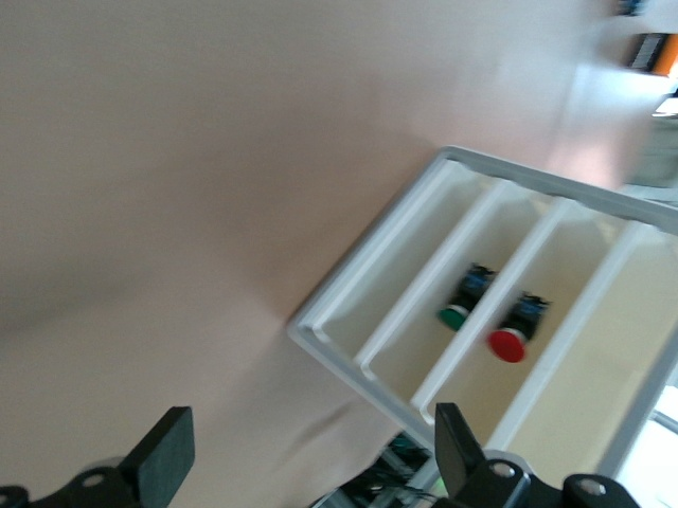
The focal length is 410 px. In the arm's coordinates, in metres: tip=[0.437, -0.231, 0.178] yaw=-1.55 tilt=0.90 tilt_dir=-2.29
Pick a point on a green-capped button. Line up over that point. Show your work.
Green-capped button: pixel (461, 303)
Spot straight below the gripper: (138, 235)
Gap right in the picture ~ 0.262 m
Gap up in the picture ~ -0.162 m
Picture right, in the arm's axes = (cos(yaw), sin(yaw)) = (cos(-1.55), sin(-1.55)) = (0.021, -1.000)
Picture up, in the arm's axes = (-sin(yaw), cos(yaw)) = (1.000, 0.021)
Move = gap right * picture right + gap up * picture up = 0.262 * (0.021, -1.000) + (-0.162) * (1.000, 0.021) = (-0.156, -0.265) m
Goal = tip + move = (0.437, -0.231) + (-0.156, -0.265) = (0.281, -0.496) m
Distance to move = sqrt((-0.156)**2 + (-0.265)**2) = 0.308 m
Lined up already (within 0.02 m)? 0.308 >= 0.02, so no
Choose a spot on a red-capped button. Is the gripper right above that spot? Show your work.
Red-capped button: pixel (514, 331)
Spot straight below the gripper: (138, 235)
Gap right in the picture ~ 0.256 m
Gap up in the picture ~ -0.154 m
Picture right, in the arm's axes = (cos(yaw), sin(yaw)) = (cos(-1.55), sin(-1.55)) = (0.021, -1.000)
Picture up, in the arm's axes = (-sin(yaw), cos(yaw)) = (1.000, 0.021)
Move = gap right * picture right + gap up * picture up = 0.256 * (0.021, -1.000) + (-0.154) * (1.000, 0.021) = (-0.149, -0.259) m
Goal = tip + move = (0.437, -0.231) + (-0.149, -0.259) = (0.288, -0.490) m
Distance to move = sqrt((-0.149)**2 + (-0.259)**2) = 0.299 m
Lined up (within 0.02 m)? 0.299 >= 0.02, so no
